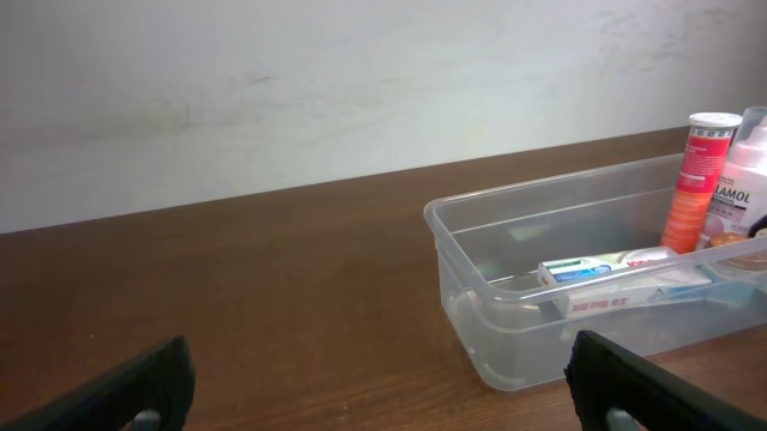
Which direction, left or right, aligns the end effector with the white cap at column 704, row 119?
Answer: right
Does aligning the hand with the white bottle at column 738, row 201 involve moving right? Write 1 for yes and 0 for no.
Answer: 1
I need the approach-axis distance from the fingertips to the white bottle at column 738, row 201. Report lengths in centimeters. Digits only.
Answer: 23.9
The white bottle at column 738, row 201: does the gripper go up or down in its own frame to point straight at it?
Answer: down
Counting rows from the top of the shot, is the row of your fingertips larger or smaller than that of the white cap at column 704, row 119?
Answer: larger
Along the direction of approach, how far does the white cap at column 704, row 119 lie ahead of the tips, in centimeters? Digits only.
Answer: 25.8
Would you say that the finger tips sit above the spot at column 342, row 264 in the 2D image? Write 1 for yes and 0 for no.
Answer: 0
